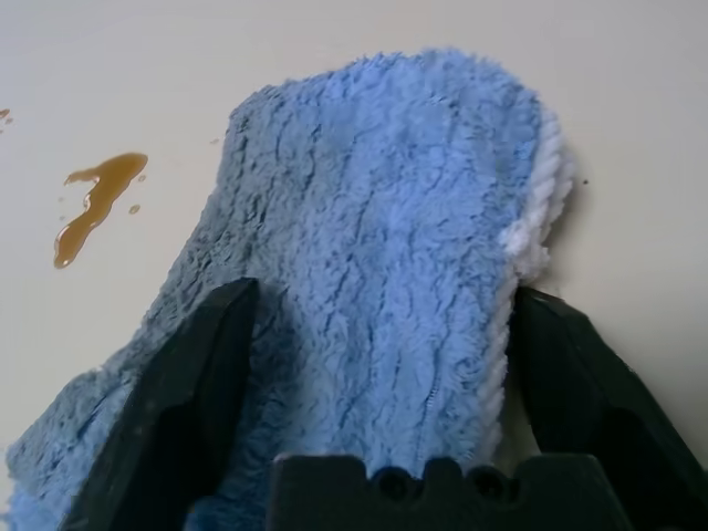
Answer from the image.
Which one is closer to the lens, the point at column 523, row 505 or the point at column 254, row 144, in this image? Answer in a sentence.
From the camera's viewpoint, the closer of the point at column 523, row 505 and the point at column 254, row 144 is the point at column 523, row 505.

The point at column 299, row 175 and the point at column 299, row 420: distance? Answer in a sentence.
Going straight from the point at column 299, row 175 to the point at column 299, row 420 covers 0.073 m.

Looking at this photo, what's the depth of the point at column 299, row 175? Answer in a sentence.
Measured from the camera, the point at column 299, row 175 is 0.138 m away.

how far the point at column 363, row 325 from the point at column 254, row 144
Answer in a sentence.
The distance from the point at column 363, row 325 to the point at column 254, row 144 is 0.073 m.

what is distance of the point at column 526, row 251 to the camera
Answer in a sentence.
The point at column 526, row 251 is at a depth of 0.110 m.

